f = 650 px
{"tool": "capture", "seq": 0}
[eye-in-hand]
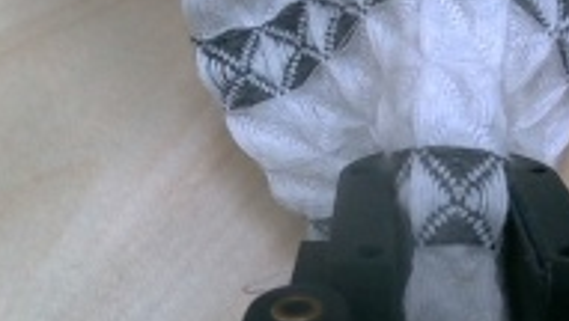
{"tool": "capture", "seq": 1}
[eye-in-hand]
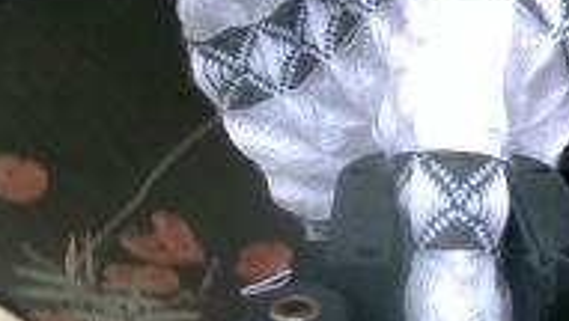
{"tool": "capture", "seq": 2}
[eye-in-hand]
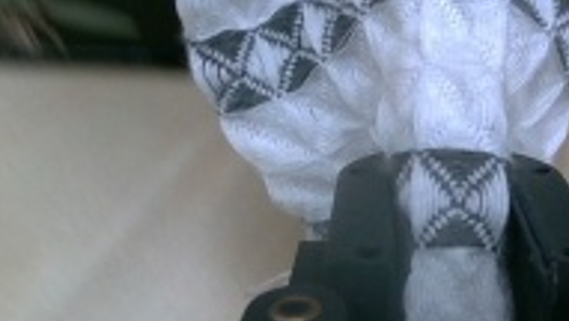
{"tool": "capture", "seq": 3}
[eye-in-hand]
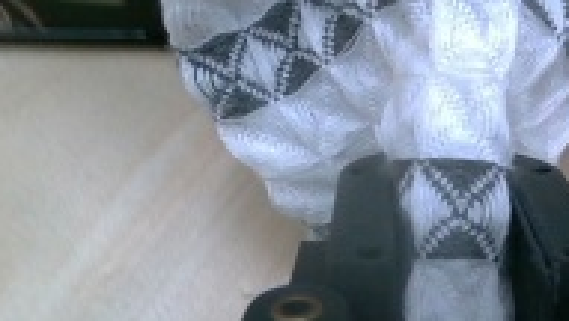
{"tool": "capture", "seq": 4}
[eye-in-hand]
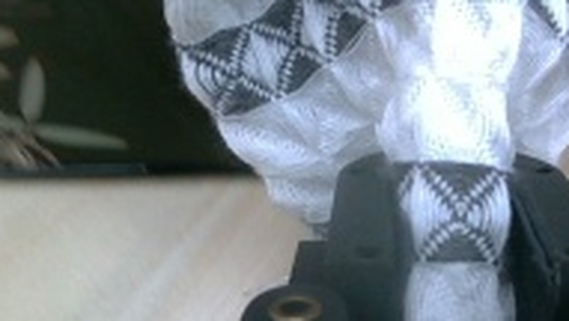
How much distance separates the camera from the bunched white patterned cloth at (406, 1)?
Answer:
8.5 cm
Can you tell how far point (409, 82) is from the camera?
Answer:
8.4 cm
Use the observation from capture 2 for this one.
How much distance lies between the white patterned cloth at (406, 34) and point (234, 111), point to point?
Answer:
2.8 cm
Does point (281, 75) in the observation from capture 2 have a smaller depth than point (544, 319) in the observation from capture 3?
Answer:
No
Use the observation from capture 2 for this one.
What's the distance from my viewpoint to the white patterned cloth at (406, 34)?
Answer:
8.5 cm
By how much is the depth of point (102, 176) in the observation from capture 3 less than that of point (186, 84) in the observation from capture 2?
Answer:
3.3 cm
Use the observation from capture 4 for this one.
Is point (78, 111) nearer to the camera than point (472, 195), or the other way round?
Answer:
Point (472, 195)
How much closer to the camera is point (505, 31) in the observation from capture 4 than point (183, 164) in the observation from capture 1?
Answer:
8.4 cm
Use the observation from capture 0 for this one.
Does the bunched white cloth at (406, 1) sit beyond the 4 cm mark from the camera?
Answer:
Yes
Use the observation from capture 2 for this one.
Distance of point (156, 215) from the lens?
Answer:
15.8 cm
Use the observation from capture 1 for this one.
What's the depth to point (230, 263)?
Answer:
19.7 cm
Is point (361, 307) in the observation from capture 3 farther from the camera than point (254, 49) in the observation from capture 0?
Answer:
No
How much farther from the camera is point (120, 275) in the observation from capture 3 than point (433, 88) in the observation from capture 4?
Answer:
5.1 cm
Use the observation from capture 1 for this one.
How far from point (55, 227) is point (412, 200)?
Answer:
13.0 cm
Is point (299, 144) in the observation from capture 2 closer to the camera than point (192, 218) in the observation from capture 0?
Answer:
Yes
